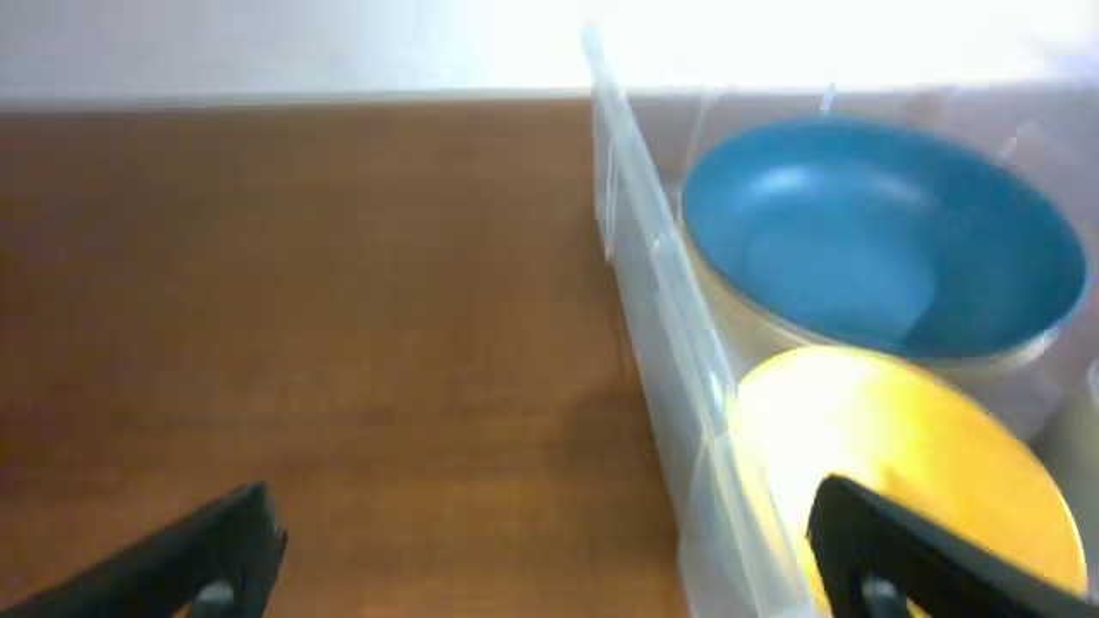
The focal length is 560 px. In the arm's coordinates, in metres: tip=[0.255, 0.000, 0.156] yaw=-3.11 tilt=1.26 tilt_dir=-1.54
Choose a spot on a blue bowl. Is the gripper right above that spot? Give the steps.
Blue bowl: at (886, 241)
Spot straight below the gripper: below the image
Gap right in the image ≈ 0.219 m
Gap up in the image ≈ 0.245 m
Image right, in the arm's axes = (cos(yaw), sin(yaw)) = (cos(-3.11), sin(-3.11)) = (-1.000, -0.032)
Image up, in the arm's axes = (-sin(yaw), cos(yaw)) = (0.032, -1.000)
Move = gap right × image right + gap up × image up = 0.219 × (-1.000, -0.032) + 0.245 × (0.032, -1.000) = (-0.211, -0.252) m
New position = tip + move = (0.255, 0.000) + (-0.211, -0.252) = (0.044, -0.252) m
Distance to move = √((-0.211)² + (-0.252)²) = 0.329 m
Lined up (within 0.02 m)? 0.329 ≥ 0.02, so no
